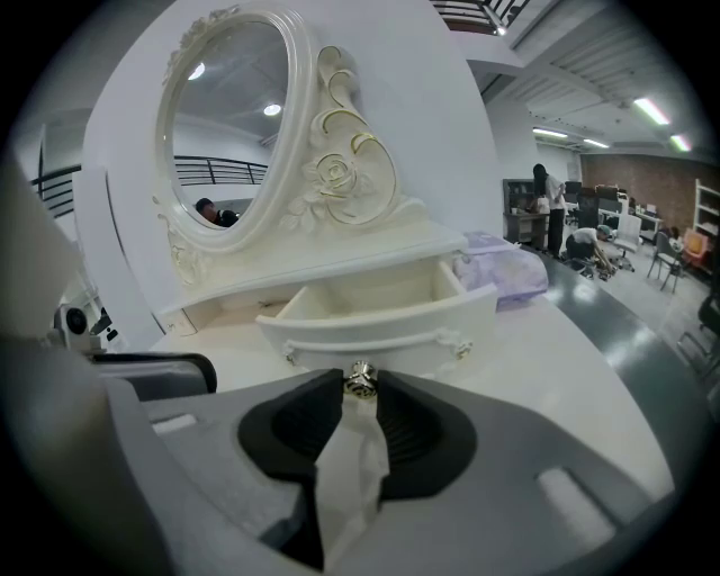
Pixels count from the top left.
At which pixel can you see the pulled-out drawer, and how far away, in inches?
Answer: (388, 324), 4.0 inches
